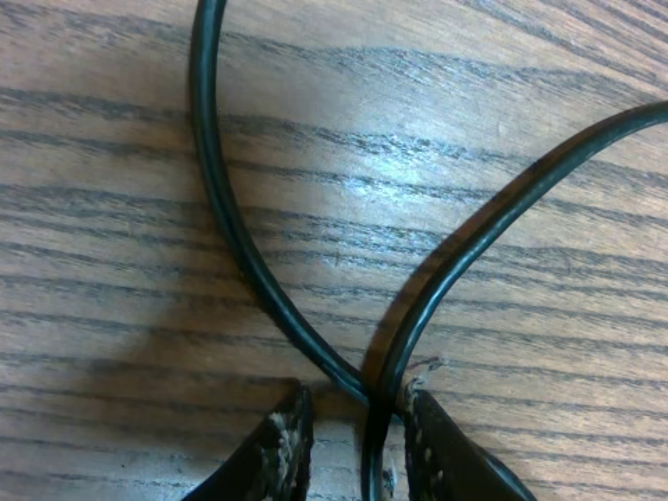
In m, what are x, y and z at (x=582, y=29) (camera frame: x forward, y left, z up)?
(0.097, -0.056, 0.050)

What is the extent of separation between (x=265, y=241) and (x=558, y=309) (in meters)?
0.07

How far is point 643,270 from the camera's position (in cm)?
10.5

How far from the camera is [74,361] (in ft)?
0.30

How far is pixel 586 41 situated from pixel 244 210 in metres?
0.09

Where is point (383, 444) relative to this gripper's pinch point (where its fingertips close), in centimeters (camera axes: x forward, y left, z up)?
(0.5, -0.6, -0.9)

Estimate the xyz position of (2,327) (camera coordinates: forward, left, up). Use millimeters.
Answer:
(89, 63, -15)

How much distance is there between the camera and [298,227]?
94 millimetres

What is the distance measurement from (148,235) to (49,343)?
0.03 m

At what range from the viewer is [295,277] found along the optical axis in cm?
9.5

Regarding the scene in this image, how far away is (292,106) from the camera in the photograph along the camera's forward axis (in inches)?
3.60

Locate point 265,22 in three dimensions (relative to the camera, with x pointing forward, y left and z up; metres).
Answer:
(0.089, 0.013, 0.045)

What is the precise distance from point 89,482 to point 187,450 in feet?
0.07

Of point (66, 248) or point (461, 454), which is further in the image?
point (66, 248)

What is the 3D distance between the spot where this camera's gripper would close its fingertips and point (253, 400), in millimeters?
22

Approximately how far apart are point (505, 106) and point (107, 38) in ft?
0.27

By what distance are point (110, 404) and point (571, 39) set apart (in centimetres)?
12.5

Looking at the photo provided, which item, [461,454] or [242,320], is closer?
[461,454]

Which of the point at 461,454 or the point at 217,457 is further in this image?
the point at 217,457

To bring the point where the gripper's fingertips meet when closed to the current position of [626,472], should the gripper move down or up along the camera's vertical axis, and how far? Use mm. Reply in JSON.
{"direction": "down", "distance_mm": 24}

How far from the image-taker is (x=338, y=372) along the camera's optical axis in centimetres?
9.7

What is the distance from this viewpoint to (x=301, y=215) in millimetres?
94

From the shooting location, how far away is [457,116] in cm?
9.6

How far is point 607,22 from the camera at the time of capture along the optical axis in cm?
9.8

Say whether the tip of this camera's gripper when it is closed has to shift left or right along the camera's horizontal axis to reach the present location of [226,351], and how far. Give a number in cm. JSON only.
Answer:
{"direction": "left", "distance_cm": 2.7}
